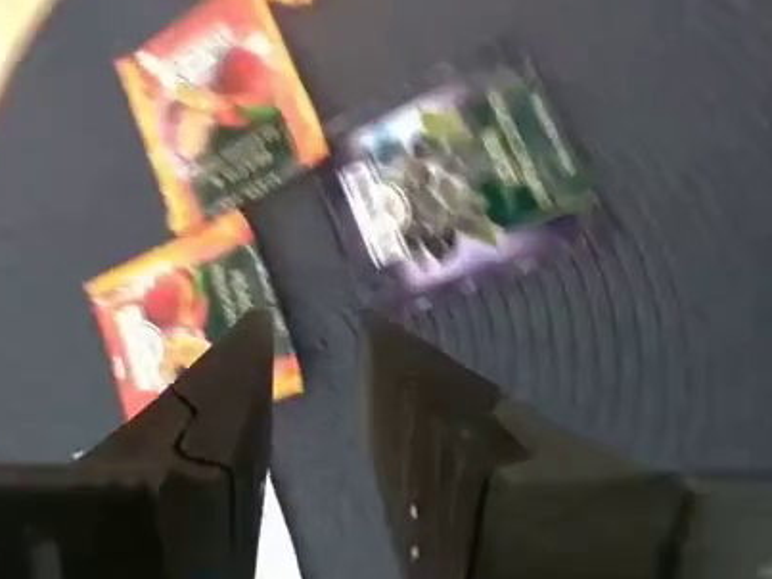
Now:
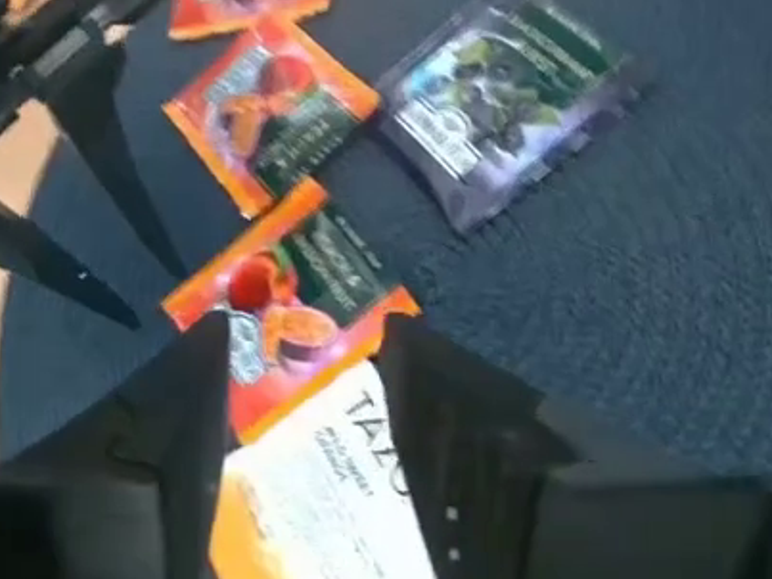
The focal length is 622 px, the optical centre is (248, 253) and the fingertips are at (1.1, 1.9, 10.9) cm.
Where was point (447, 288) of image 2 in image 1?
[336, 365]
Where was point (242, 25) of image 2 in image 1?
out of view
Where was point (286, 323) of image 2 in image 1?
[187, 350]
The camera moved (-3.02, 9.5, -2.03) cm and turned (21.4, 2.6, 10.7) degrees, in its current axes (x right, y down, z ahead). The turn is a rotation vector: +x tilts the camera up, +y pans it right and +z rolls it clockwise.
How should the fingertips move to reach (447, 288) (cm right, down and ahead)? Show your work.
In image 1: (336, 365)
Lens distortion: small
Without the rotation = (336, 365) rotated by (-21.4, -2.6, -10.7) degrees = (364, 613)
Disparity in y = 613 - 288 = 325 px
Pixels from centre = 613 - 253 = 360 px
Depth = (focal length · move down - pixels from centre · move ahead) / disparity = (622 · 9.5 - 360 · (-2.03)) / 325 = (5909 - (-730.8)) / 325 = 6639.8 / 325 = 20.4 cm
Right of the camera = (x - centre x) · depth / focal length = (447 - 248) · 20.4 / 622 = 6.5 cm
Down from the camera = (y - centre y) · depth / focal length = (288 - 253) · 20.4 / 622 = 1.1 cm
From the fingertips = (right, down, depth) - fingertips = (6.5, 1.1, 20.4) - (1.1, 1.9, 10.9) = (5.4, -0.8, 9.5) cm
Would the fingertips close on that exact spot? no
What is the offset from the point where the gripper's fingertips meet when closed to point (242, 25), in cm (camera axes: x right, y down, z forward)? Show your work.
In image 1: out of view, so can't triangulate
Estimated depth ≈ 26.8 cm
Right of the camera = (x - centre x) · depth / focal length = (242 - 248) · 26.8 / 622 = -0.3 cm
Down from the camera = (y - centre y) · depth / focal length = (25 - 253) · 26.8 / 622 = -9.8 cm
From the fingertips = (right, down, depth) - fingertips = (-0.3, -9.8, 26.8) - (1.1, 1.9, 10.9) = (-1.4, -11.7, 15.9) cm
Would the fingertips close on that exact spot? no
